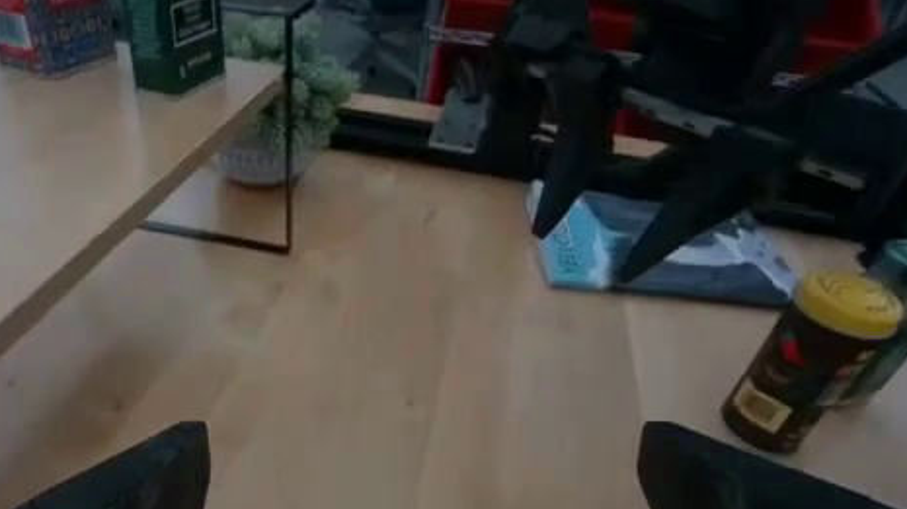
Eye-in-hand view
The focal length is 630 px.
Measure how far the lid near [845, 299] is from the gripper's fingertips. Tell me briefly. About 0.326 metres from the lid near [845, 299].
